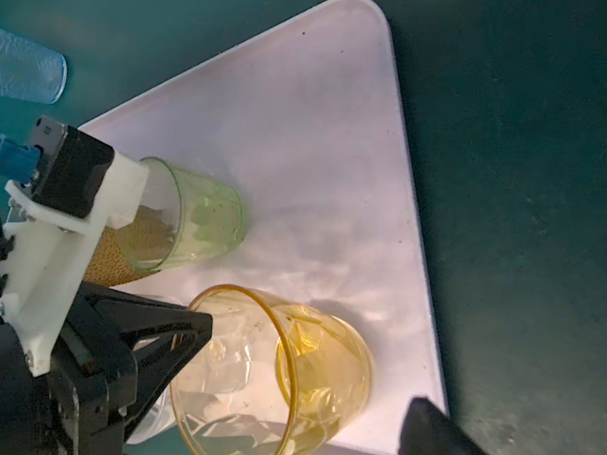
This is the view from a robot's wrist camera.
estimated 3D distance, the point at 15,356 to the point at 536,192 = 24.9 cm
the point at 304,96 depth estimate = 32.5 cm
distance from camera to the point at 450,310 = 27.7 cm
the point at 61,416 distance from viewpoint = 17.6 cm
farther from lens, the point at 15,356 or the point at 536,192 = the point at 536,192
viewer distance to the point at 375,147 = 29.7 cm
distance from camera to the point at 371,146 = 29.8 cm
